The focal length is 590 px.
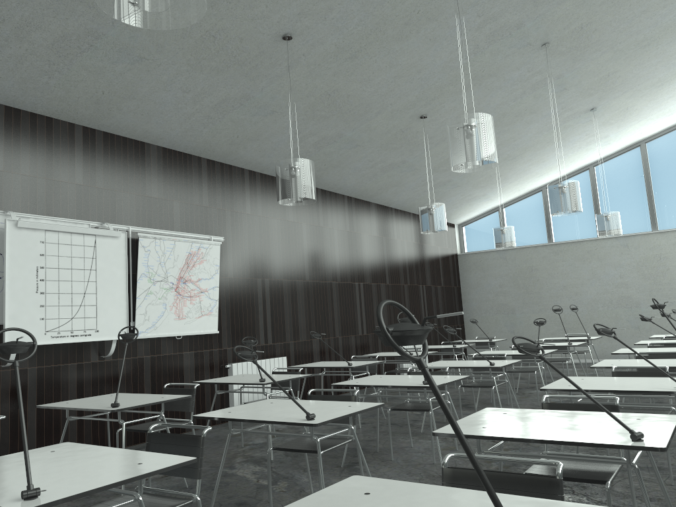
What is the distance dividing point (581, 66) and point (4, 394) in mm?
7857

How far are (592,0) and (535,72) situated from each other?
1297mm

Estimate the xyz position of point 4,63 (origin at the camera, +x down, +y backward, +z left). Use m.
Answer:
(-1.58, -4.86, 2.76)

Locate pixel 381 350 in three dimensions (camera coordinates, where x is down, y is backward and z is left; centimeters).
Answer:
(170, -1031, -77)

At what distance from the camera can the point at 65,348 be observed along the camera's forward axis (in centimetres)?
548

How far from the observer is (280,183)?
5.23 m

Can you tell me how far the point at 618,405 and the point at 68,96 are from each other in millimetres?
5183

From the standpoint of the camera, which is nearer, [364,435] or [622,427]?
[622,427]

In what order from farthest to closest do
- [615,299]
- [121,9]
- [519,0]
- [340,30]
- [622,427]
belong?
[615,299]
[519,0]
[340,30]
[622,427]
[121,9]

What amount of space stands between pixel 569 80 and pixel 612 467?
688 centimetres

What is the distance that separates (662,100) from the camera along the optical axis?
10.2 m

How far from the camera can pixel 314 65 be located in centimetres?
620

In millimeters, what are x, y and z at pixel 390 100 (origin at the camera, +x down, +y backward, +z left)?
(-1927, -7348, -659)

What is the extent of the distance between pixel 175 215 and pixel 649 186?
379 inches

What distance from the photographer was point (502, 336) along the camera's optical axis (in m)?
13.0

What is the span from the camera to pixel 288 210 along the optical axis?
8.59m

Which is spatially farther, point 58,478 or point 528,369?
point 528,369

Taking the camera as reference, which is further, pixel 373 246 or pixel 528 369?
pixel 373 246

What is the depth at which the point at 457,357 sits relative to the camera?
1301 cm

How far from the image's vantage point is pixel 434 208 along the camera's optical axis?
7.63 metres

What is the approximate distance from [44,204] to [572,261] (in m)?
10.3

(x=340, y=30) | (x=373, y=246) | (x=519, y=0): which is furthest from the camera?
(x=373, y=246)

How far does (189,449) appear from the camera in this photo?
2.72 meters
